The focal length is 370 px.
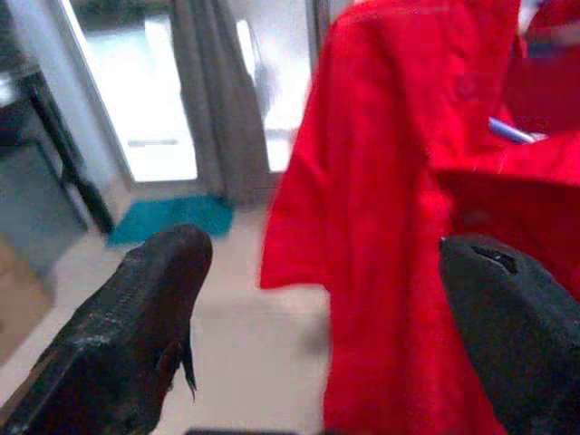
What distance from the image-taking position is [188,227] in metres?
0.094

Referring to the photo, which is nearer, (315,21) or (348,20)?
(348,20)

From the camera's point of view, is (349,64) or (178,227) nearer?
(178,227)

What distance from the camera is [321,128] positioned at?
1.143 ft

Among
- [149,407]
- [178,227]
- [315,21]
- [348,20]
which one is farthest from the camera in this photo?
[315,21]

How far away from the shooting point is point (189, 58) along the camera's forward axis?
3.777ft

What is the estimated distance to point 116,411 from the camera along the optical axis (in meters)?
0.062

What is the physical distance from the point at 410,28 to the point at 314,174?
164mm

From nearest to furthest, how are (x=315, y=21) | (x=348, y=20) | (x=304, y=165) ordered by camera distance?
(x=348, y=20) < (x=304, y=165) < (x=315, y=21)

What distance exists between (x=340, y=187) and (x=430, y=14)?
0.524 feet

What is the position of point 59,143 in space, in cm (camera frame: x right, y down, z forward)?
(-80.8, -26.1, 126.4)

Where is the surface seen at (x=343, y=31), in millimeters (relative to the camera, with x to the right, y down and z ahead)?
(37, -141, 276)

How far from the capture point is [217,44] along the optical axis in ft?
3.656

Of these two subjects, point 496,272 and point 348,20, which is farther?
point 348,20

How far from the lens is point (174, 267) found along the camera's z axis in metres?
0.077

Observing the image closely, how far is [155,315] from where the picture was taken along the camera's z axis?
0.224ft

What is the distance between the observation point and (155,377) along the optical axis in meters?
0.068

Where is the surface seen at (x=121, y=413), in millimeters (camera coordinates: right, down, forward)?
(-29, 33, 63)

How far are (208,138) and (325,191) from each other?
3.308 ft

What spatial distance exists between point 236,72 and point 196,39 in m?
0.149

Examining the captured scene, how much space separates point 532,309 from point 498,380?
19 mm

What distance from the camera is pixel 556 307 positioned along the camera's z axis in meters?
0.066
